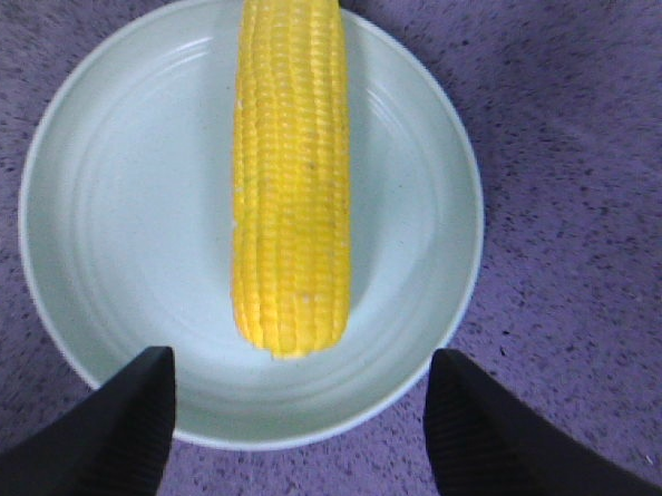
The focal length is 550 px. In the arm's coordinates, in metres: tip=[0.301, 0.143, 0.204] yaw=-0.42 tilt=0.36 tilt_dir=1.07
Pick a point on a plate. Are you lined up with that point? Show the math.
Plate: at (125, 190)
Going straight down, the gripper lands at: (294, 330)
Gap right in the image ≈ -0.073 m
Gap up in the image ≈ 0.053 m
Image right, in the arm's axes = (cos(yaw), sin(yaw)) = (cos(-0.42), sin(-0.42)) = (0.913, -0.408)
Image up, in the arm's axes = (-sin(yaw), cos(yaw)) = (0.408, 0.913)
Move = gap right * image right + gap up * image up = -0.073 * (0.913, -0.408) + 0.053 * (0.408, 0.913) = (-0.045, 0.078) m
Goal = tip + move = (0.301, 0.143) + (-0.045, 0.078) = (0.256, 0.221) m
Distance to move = sqrt((-0.045)^2 + 0.078^2) = 0.090 m
Lined up (within 0.02 m)? 0.090 >= 0.02, so no
